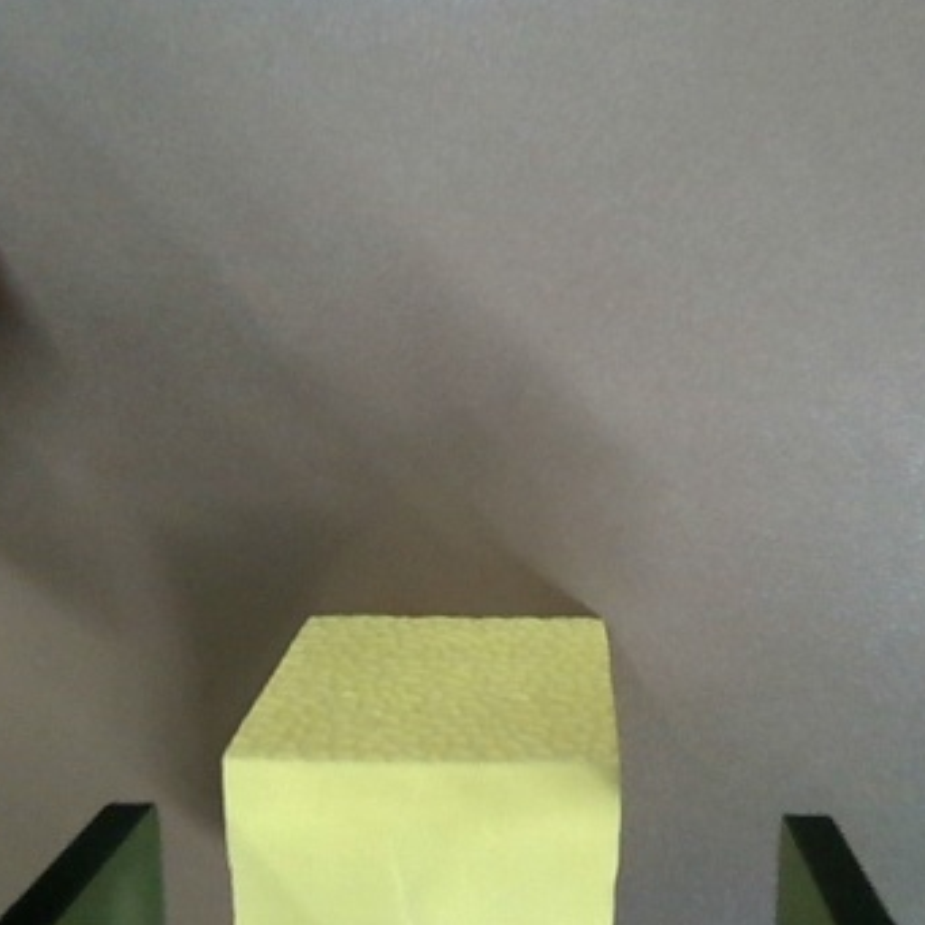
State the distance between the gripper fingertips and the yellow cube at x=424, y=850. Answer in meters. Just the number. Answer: 0.021
